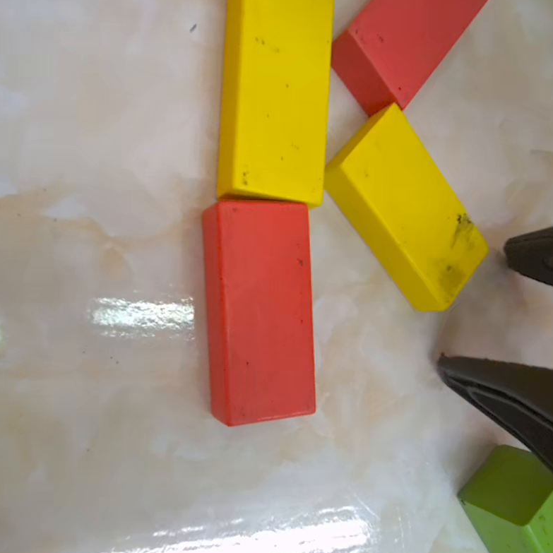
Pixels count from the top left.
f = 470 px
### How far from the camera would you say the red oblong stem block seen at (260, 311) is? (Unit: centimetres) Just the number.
13.6

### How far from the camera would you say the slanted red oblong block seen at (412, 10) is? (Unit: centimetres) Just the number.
15.3

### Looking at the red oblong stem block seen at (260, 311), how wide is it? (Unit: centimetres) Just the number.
3.1

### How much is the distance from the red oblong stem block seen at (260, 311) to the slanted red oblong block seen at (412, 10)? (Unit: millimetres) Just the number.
106

